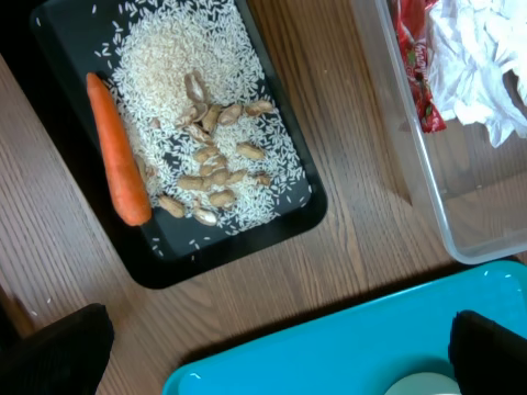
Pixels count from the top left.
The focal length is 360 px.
Operator: left or right: which way does the carrot go to reach the red wrapper?
Robot: Right.
Operator: In the image, to move the black tray at (160, 264) to the red wrapper, is the direction down or up?
Robot: Up.
Operator: Relative to the photo, should the red wrapper be pushed down or up so it arrives at the carrot?
Robot: Down.
Operator: Which way must the red wrapper move to reach the black tray at (160, 264), left or right?
Robot: Left.
Operator: Quick check: is the carrot less than 0.0094 m wide? Return a boolean.
Robot: False
